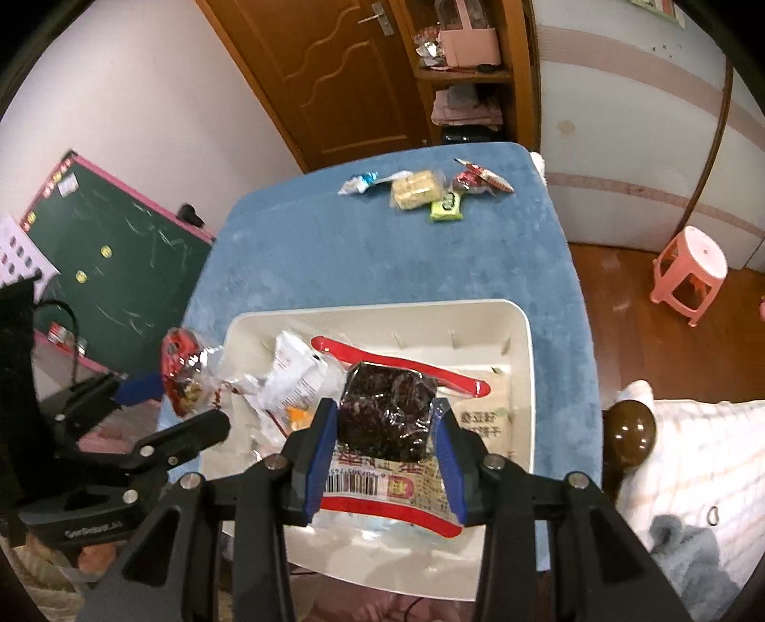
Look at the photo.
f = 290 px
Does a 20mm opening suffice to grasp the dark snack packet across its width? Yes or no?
no
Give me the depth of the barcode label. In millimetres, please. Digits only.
122
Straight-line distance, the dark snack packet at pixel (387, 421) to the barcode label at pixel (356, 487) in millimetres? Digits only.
39
